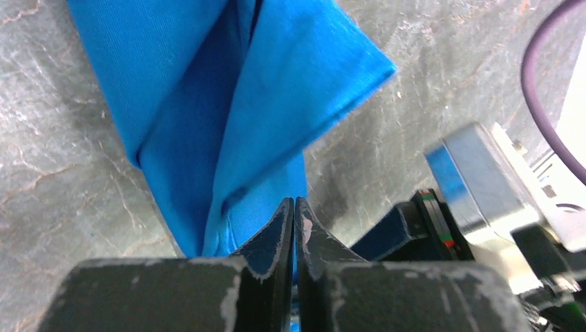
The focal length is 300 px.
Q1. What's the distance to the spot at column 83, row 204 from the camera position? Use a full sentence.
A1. The camera is separated from the spot at column 83, row 204 by 12.9 cm.

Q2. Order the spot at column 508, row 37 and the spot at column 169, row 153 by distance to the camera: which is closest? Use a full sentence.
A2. Between the spot at column 508, row 37 and the spot at column 169, row 153, the one closer to the camera is the spot at column 169, row 153.

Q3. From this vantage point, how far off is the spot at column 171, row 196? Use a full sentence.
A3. The spot at column 171, row 196 is at a depth of 14.3 cm.

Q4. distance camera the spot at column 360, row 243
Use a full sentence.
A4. The spot at column 360, row 243 lies at roughly 18.1 cm from the camera.

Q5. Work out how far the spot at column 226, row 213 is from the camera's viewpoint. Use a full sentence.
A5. The spot at column 226, row 213 lies at roughly 15.2 cm from the camera.

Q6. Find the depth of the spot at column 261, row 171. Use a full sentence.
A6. In this image, the depth of the spot at column 261, row 171 is roughly 13.9 cm.

